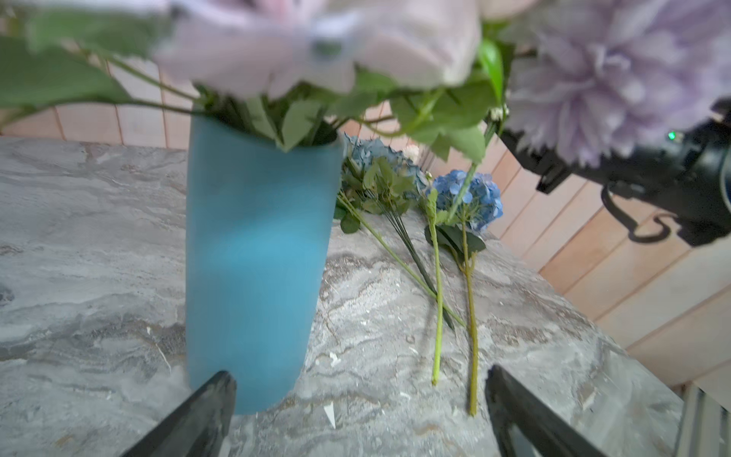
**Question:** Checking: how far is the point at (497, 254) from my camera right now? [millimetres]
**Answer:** 573 mm

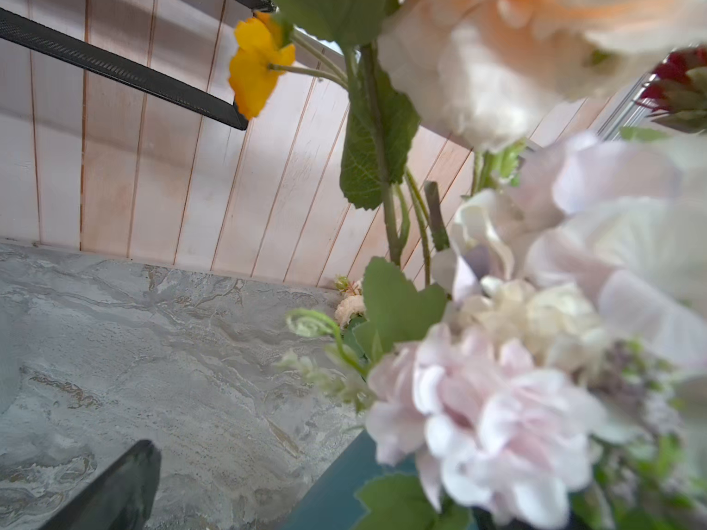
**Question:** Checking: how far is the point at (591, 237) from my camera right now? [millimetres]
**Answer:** 71 mm

